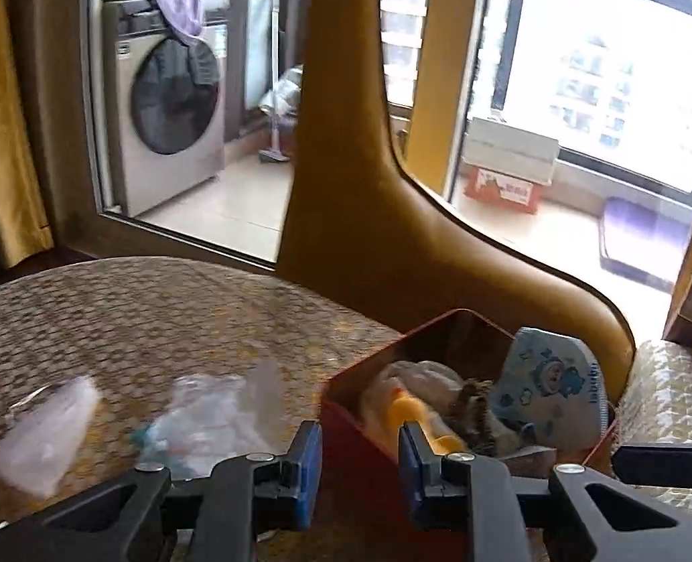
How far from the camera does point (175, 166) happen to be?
187.6 centimetres

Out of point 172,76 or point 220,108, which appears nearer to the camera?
point 172,76

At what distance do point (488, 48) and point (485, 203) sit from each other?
30.57 inches

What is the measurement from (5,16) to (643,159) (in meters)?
2.64

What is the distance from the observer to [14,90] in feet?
3.85

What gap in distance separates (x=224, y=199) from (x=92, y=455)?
68.81 inches

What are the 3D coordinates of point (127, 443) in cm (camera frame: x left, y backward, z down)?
(18.2, -37.2, 13.2)

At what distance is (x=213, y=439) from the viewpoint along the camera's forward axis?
0.35 meters

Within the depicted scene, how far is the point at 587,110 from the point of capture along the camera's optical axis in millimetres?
2110

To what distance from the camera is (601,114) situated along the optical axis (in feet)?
6.84

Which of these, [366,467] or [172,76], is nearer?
[366,467]

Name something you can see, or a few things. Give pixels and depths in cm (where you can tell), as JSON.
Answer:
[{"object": "clear plastic bag", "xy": [211, 424]}, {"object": "table", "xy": [30, 323], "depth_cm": 48.0}, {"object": "red tin", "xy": [358, 437], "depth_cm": 33.3}, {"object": "blue printed cloth", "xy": [549, 384], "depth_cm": 38.1}]

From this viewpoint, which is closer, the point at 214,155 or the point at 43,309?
the point at 43,309

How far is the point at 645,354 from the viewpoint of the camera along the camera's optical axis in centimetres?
65.1

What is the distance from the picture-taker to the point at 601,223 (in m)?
2.10

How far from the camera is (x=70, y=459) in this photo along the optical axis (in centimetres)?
33.7

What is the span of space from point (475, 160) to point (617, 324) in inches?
62.56

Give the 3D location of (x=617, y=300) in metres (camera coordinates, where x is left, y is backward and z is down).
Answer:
(-0.990, -1.637, 0.059)
